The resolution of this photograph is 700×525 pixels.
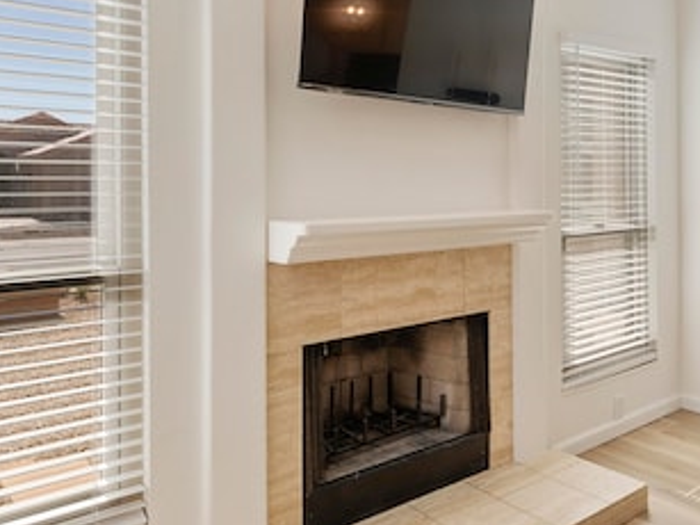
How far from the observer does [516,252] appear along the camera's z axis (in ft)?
9.83

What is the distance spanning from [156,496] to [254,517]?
0.34m

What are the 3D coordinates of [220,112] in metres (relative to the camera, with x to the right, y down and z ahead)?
(-0.42, -0.49, 2.08)

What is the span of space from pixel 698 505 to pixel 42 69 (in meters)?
3.17

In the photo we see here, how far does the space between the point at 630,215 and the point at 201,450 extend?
2.87 metres

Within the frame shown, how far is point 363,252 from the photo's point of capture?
2.27m

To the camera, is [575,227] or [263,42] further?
[575,227]

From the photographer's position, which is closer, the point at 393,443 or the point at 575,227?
the point at 393,443

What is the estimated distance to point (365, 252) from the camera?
2.28 m

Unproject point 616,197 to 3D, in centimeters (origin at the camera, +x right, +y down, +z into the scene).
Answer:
(159, -39, 368)

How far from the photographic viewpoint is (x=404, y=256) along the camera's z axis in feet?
8.56

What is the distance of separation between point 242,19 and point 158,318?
1018 millimetres

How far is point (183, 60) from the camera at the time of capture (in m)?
2.05

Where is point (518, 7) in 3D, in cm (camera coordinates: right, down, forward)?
(75, -112, 271)

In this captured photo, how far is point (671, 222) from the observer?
398cm

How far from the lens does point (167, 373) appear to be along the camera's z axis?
2.10 meters

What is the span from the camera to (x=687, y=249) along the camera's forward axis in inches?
158

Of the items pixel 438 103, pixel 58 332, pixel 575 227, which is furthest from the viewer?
pixel 575 227

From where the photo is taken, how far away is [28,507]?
6.39 feet

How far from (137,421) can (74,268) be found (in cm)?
53

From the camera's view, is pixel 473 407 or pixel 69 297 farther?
pixel 473 407

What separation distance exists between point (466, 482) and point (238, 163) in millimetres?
1742

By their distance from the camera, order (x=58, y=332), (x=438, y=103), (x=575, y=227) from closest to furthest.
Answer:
(x=58, y=332) → (x=438, y=103) → (x=575, y=227)
